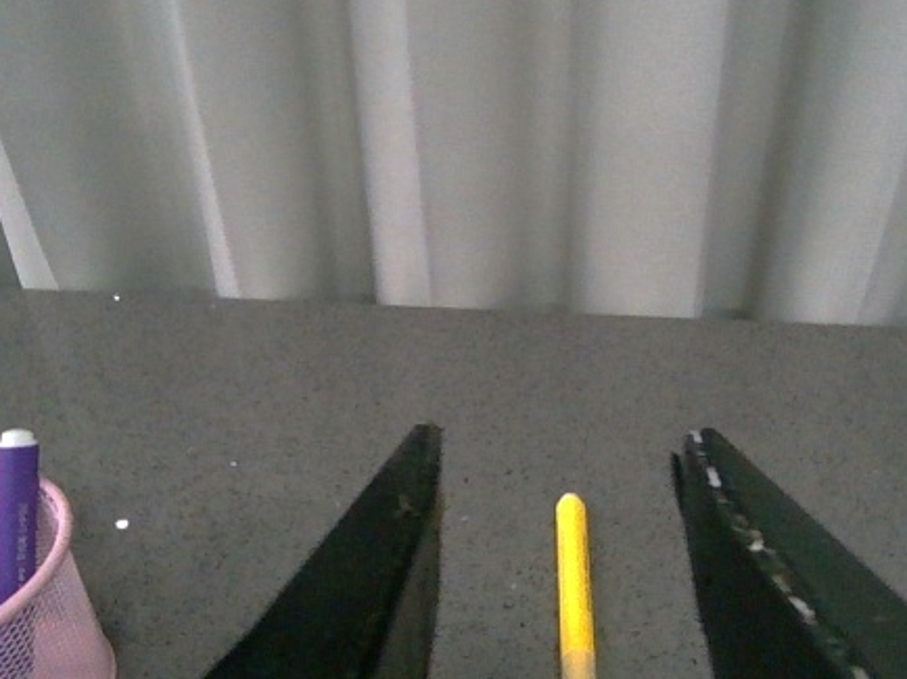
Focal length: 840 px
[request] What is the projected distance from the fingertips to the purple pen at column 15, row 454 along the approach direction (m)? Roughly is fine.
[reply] 0.17 m forward.
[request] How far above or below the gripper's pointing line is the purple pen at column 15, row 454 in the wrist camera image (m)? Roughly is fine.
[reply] Offset is 0.16 m down.
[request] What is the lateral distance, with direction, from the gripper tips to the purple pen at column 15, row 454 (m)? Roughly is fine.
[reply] Maybe 0.19 m left.
